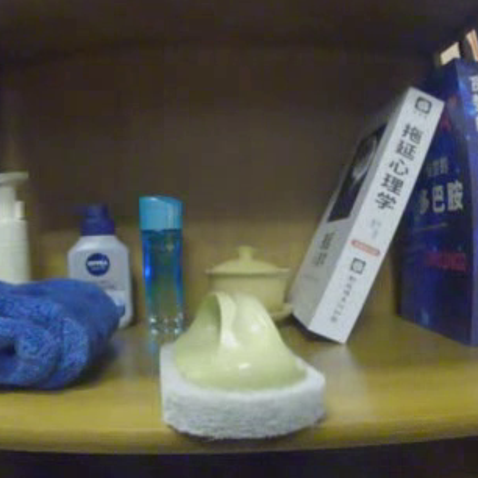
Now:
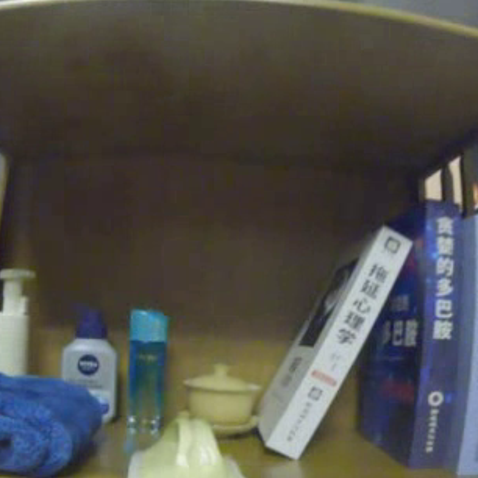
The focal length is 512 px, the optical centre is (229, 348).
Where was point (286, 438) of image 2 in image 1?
[330, 319]
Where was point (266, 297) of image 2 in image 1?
[285, 180]
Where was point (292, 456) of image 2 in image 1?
[339, 340]
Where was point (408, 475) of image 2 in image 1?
[470, 354]
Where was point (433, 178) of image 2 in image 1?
[450, 51]
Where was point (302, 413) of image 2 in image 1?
[345, 289]
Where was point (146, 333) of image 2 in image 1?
[158, 221]
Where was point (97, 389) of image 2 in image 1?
[110, 289]
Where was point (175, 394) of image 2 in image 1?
[198, 287]
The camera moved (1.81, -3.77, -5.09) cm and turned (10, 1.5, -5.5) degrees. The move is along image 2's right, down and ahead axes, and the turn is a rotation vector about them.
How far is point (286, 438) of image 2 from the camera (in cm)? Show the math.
Same point in image 1: (330, 319)
Lens distortion: too large to triangulate
Depth by eye ≈ 44.8 cm
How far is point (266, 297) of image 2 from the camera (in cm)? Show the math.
Same point in image 1: (285, 180)
Lens distortion: too large to triangulate
Depth by eye ≈ 62.2 cm
